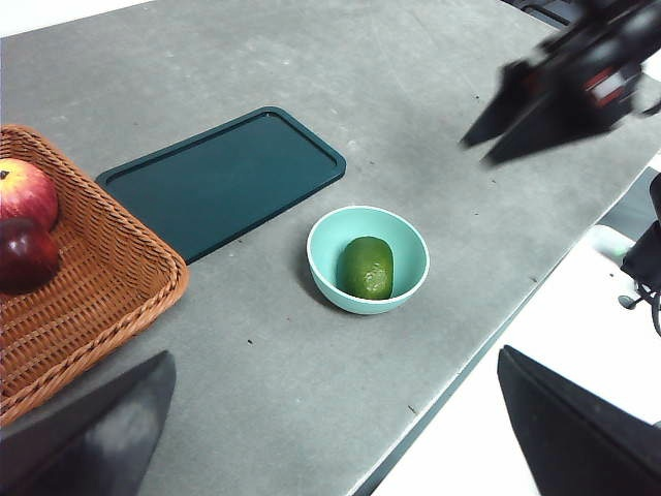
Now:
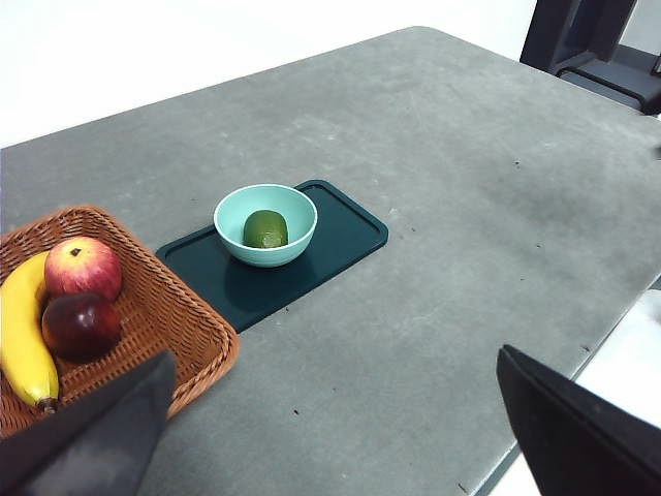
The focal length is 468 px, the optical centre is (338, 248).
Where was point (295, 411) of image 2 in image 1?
[249, 341]
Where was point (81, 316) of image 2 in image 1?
[13, 244]
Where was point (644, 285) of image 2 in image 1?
[592, 221]
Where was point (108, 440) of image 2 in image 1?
on the gripper
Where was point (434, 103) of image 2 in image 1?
[396, 31]
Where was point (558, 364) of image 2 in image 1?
[506, 294]
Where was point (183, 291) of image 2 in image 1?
[125, 219]
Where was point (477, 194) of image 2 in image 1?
[437, 128]
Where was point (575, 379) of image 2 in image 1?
[522, 308]
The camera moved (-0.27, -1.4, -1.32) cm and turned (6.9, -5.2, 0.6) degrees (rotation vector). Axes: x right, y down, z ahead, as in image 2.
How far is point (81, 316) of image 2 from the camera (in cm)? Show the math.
Same point in image 1: (13, 244)
Lens distortion: small
Corrected for the turn = (13, 244) rotated by (-6.9, 5.2, -0.6) degrees = (71, 302)
Shift in y = 302 - 316 = -14 px
Pixels from centre = 302 - 248 = 54 px
Depth = (focal length * move down - pixels from centre * move ahead) / shift = (468 * (-1.4) - 54 * (-1.32)) / (-14) = (-655.2 - (-71.28)) / (-14) = -583.92 / (-14) = 41.7 cm
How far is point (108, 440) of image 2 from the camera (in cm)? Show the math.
Same point in image 1: it moves with the camera, so can't triangulate
Estimated depth: about 9.3 cm
